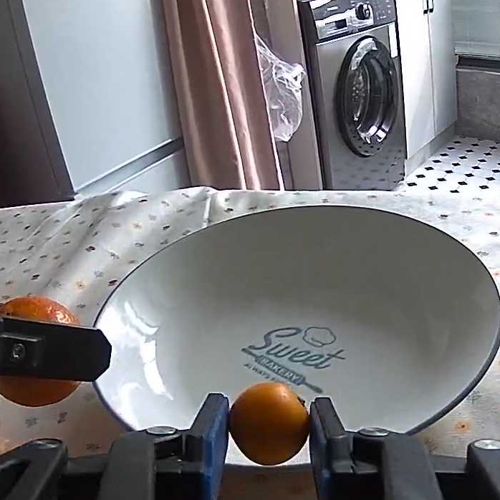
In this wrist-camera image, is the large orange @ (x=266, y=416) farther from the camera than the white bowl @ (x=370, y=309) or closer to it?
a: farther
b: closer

b: closer

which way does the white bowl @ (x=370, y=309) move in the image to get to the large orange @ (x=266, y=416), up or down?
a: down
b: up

a: down

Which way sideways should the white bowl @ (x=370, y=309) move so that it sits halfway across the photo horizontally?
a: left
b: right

a: left

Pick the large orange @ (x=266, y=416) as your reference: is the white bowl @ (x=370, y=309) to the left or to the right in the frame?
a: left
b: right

b: right

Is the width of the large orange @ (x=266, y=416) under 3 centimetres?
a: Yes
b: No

a: Yes

